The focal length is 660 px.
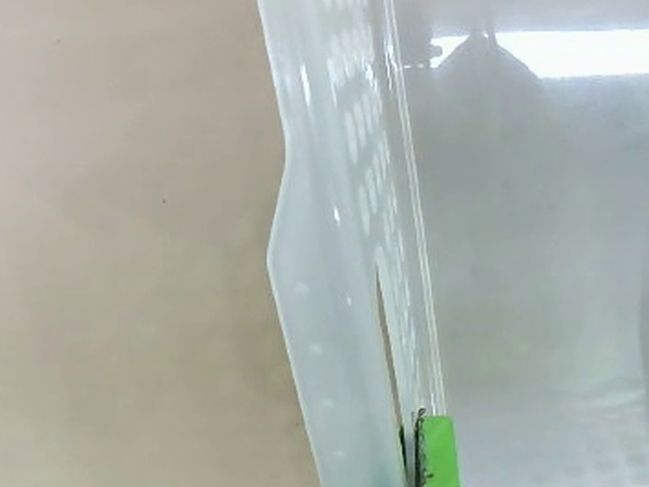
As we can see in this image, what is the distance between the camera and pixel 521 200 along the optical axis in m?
0.172

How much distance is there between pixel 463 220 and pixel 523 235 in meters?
0.019

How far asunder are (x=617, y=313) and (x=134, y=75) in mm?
151

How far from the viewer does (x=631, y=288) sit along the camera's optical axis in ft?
0.589

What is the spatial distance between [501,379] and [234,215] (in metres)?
0.093

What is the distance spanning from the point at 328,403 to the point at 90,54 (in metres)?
0.115

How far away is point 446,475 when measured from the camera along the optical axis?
11.1cm

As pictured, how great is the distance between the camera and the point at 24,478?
0.203 metres

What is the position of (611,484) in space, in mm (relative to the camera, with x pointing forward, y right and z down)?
(203, 98, 83)

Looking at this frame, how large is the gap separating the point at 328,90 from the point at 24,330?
0.446ft

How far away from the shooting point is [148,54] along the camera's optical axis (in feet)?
0.533

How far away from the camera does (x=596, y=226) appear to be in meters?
0.174

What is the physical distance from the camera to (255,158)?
171mm

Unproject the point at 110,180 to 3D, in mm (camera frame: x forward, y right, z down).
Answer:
(171, -57, -17)

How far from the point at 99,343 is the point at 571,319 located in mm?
138

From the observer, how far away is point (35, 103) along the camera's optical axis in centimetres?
16.3

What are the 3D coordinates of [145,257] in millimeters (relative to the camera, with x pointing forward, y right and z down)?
(179, -50, 4)

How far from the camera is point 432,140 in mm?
167
